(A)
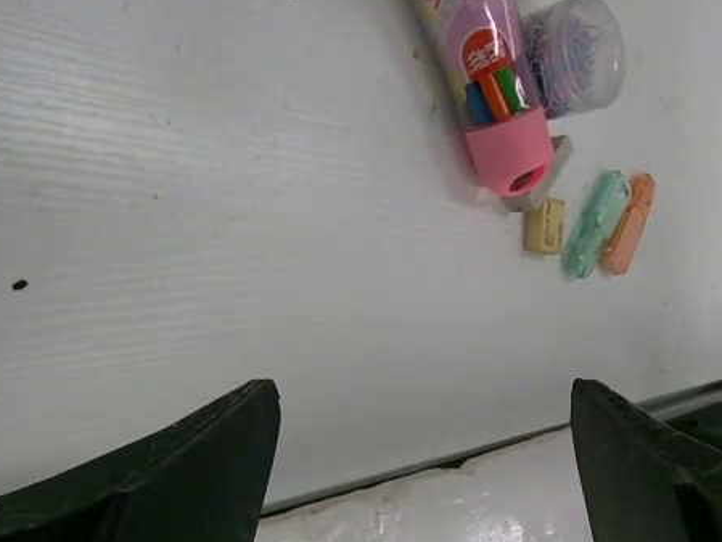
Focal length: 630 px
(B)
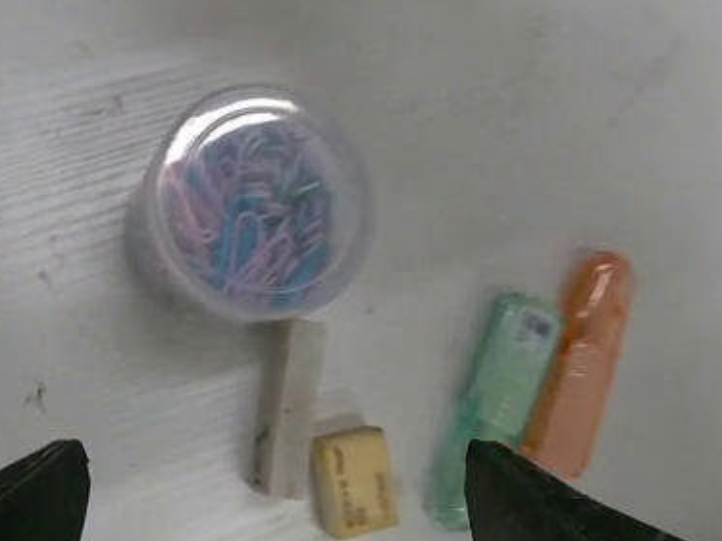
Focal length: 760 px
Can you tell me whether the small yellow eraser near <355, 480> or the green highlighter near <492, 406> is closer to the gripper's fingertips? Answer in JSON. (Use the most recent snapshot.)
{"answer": "small yellow eraser"}
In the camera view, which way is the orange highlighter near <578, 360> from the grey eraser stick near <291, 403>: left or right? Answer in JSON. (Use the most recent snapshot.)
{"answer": "right"}
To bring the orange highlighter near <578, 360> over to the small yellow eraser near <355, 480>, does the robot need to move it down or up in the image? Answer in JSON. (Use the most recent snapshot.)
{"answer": "down"}
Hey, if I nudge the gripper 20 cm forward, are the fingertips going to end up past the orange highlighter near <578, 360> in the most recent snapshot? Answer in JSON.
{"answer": true}
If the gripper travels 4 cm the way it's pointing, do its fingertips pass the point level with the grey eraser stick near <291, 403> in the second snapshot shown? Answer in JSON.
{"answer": false}
